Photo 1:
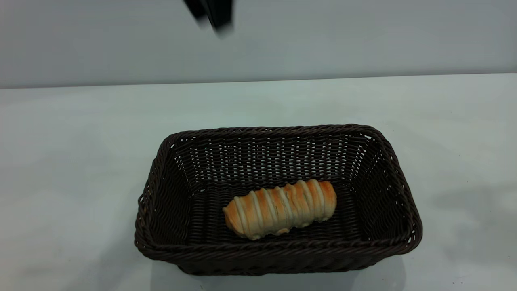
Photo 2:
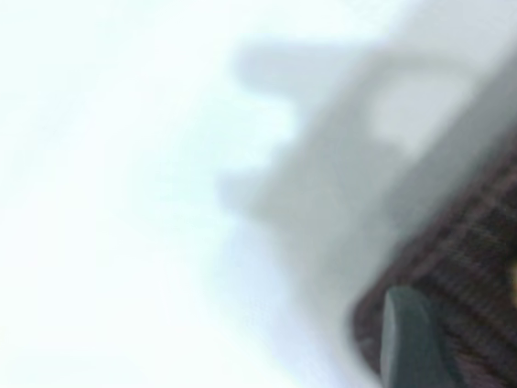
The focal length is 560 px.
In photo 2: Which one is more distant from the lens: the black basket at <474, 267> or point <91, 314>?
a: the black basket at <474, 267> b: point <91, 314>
b

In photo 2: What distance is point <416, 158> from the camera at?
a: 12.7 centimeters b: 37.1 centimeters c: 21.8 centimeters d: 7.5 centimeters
b

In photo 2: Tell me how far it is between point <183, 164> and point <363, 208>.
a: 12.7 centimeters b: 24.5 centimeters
a

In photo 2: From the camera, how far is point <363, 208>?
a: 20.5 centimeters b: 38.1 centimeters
b

